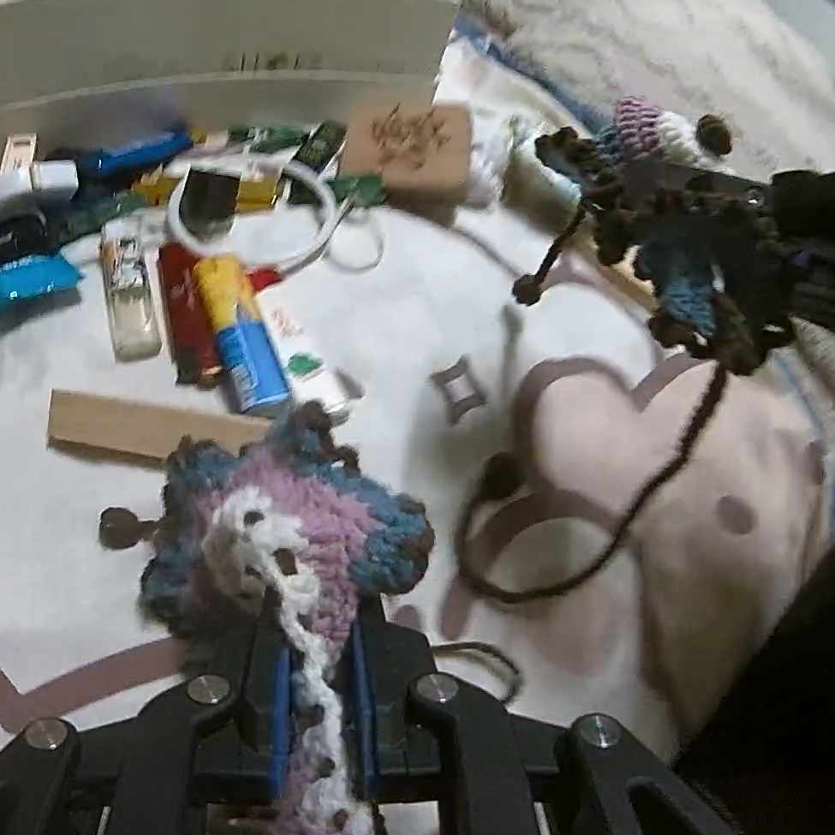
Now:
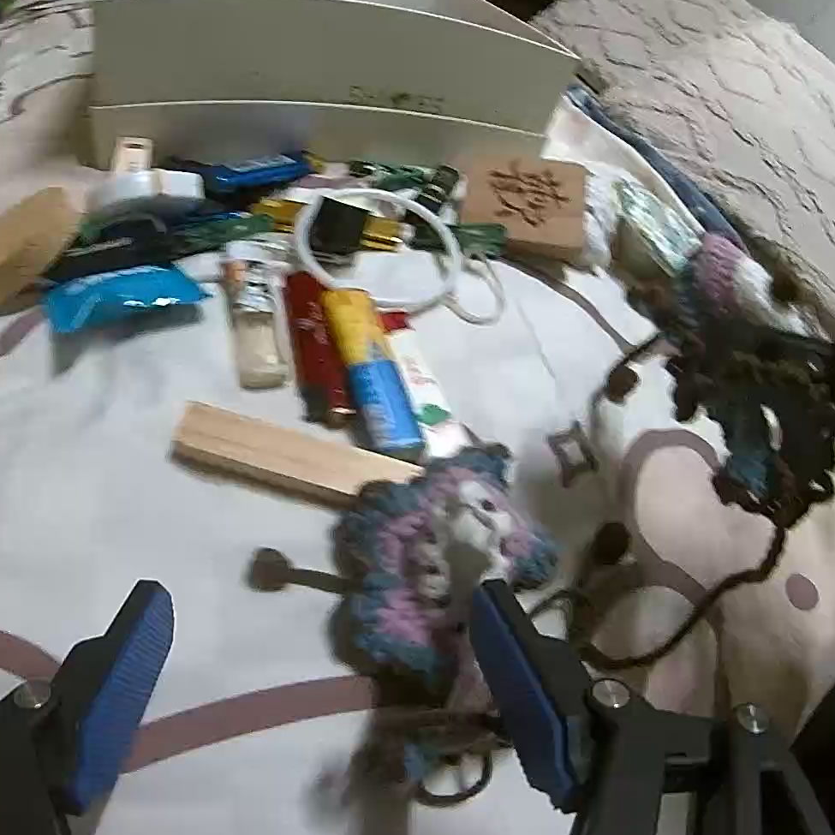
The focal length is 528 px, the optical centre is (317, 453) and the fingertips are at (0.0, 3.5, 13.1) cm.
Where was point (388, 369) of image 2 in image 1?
[254, 330]
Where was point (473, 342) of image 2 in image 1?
[349, 290]
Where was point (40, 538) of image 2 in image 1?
out of view
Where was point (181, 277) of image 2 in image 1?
[62, 263]
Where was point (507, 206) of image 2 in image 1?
[388, 154]
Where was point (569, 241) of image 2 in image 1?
[452, 179]
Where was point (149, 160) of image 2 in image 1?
[33, 155]
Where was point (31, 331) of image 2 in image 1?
out of view
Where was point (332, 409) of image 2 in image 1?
[203, 371]
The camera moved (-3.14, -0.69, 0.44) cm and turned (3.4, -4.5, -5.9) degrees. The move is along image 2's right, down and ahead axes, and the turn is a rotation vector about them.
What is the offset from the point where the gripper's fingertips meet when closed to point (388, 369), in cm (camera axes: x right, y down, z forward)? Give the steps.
In image 1: (254, 330)
Lens distortion: small
With the camera's turn undone = (254, 330) rotated by (-3.4, 4.5, 5.9) degrees = (307, 360)
Shift in x = 307 - 388 = -81 px
Pixels from centre = 307 - 317 = -10 px
Depth = (focal length · move right - pixels from centre · move ahead) / shift = (528 · (-3.14) - (-10) · 0.44) / (-81) = (-1657.92 - (-4.4)) / (-81) = -1653.52 / (-81) = 20.4 cm
Right of the camera = (x - centre x) · depth / focal length = (388 - 317) · 20.4 / 528 = 2.7 cm
Down from the camera = (y - centre y) · depth / focal length = (369 - 453) · 20.4 / 528 = -3.2 cm
From the fingertips = (right, down, depth) - fingertips = (2.7, -3.2, 20.4) - (0.0, 3.5, 13.1) = (2.7, -6.7, 7.3) cm
Between the fingers? no
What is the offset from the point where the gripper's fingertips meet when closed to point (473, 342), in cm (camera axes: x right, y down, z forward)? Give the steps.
In image 1: (349, 290)
Lens distortion: too large to triangulate
Depth by eye ≈ 22.9 cm
Right of the camera ≈ 7.1 cm
Down from the camera ≈ -5.1 cm
From the fingertips = (right, down, depth) - fingertips = (7.1, -5.1, 22.9) - (0.0, 3.5, 13.1) = (7.1, -8.6, 9.8) cm
Between the fingers? no
